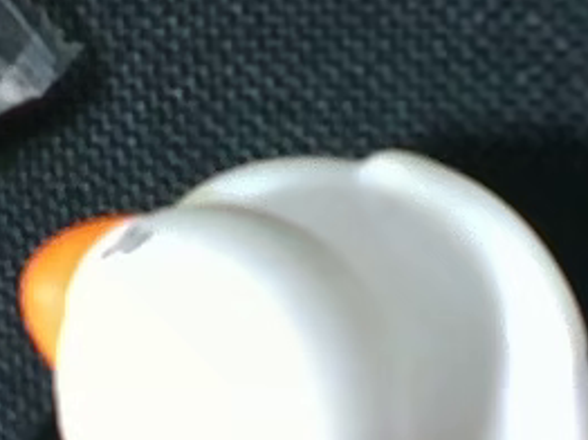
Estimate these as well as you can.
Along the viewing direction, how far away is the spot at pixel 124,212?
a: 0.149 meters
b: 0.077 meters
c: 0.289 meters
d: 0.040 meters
a

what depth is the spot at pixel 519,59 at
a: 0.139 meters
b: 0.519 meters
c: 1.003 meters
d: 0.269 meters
a

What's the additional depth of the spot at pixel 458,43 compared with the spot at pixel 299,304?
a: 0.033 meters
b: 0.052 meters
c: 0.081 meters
b

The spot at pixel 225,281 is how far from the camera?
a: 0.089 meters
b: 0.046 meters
a

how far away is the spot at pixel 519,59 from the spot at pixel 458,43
0.006 meters

